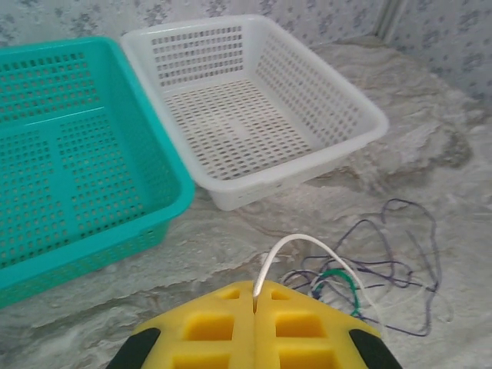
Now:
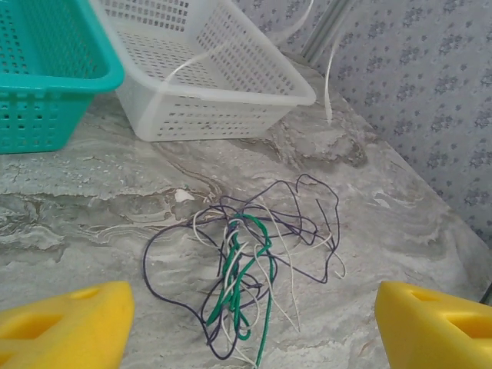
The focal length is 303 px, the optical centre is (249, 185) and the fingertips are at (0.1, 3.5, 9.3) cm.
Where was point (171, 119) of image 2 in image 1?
[244, 194]
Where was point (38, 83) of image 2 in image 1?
[134, 229]
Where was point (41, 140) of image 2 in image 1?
[146, 243]
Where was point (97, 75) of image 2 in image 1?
[173, 198]
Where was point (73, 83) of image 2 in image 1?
[157, 217]
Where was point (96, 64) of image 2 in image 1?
[171, 186]
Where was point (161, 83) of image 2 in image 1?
[226, 183]
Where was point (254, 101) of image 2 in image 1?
[318, 162]
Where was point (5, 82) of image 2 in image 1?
[115, 238]
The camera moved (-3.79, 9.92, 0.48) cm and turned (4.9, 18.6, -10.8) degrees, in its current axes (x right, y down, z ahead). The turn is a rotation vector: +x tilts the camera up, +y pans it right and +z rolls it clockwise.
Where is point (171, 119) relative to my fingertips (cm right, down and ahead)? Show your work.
Same point in image 1: (244, 194)
Lens distortion: small
Without the rotation = (244, 194) rotated by (-4.9, -18.6, 10.8) degrees = (137, 211)
Parallax in y = 211 - 119 = 92 px
Pixels from centre = 211 - 185 = 26 px
Depth = (focal length * move down - pixels from centre * move ahead) / parallax = (303 * 9.92 - 26 * 0.48) / 92 = (3005.76 - 12.48) / 92 = 2993.28 / 92 = 32.5 cm
Right of the camera = (x - centre x) * depth / focal length = (171 - 249) * 32.5 / 303 = -8.4 cm
Down from the camera = (y - centre y) * depth / focal length = (119 - 185) * 32.5 / 303 = -7.1 cm
Offset = (right, down, depth) - fingertips = (-8.4, -7.1, 32.5) - (0.1, 3.5, 9.3) = (-8.5, -10.6, 23.2) cm
Between the fingers? no
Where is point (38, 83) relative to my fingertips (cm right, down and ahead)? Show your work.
Same point in image 1: (134, 229)
Lens distortion: small
Without the rotation = (134, 229) rotated by (-4.9, -18.6, 10.8) degrees = (-14, 230)
Parallax in y = 230 - 83 = 147 px
Pixels from centre = 230 - 185 = 45 px
Depth = (focal length * move down - pixels from centre * move ahead) / parallax = (303 * 9.92 - 45 * 0.48) / 147 = (3005.76 - 21.6) / 147 = 2984.16 / 147 = 20.3 cm
Right of the camera ~ -14.4 cm
Down from the camera ~ -6.9 cm
Offset = (right, down, depth) - fingertips = (-14.4, -6.9, 20.3) - (0.1, 3.5, 9.3) = (-14.5, -10.4, 11.0) cm
Between the fingers? no
